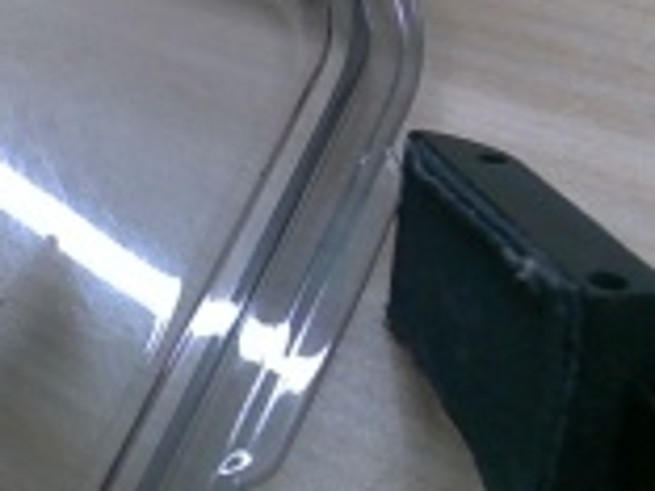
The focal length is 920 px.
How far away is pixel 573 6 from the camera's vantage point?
0.434ft

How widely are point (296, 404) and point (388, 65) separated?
0.05 m

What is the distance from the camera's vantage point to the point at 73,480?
0.11 m

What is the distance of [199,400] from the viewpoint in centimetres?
11.0

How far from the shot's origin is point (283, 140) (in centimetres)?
12.3

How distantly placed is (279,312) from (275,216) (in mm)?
13

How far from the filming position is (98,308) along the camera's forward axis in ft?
0.37

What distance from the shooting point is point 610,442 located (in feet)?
0.26

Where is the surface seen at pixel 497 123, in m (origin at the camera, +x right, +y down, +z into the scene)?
(0.021, -0.016, 0.126)

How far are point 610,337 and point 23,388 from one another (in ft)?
0.22

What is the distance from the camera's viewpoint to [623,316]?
74 mm

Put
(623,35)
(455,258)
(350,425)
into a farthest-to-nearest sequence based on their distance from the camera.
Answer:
(623,35), (350,425), (455,258)

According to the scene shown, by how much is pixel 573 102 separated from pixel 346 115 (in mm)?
29

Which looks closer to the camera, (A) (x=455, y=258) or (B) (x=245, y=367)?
(A) (x=455, y=258)

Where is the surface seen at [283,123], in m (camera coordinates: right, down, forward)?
(-0.006, -0.016, 0.124)

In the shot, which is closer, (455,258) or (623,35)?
(455,258)

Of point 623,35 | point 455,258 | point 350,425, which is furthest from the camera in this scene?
point 623,35

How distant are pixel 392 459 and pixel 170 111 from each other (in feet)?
0.17

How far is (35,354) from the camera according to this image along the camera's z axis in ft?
0.36

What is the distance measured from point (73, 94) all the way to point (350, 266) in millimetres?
45

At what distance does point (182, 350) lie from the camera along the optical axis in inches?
4.42

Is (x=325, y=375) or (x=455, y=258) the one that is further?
(x=325, y=375)

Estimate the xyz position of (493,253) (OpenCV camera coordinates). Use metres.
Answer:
(0.013, 0.000, 0.081)
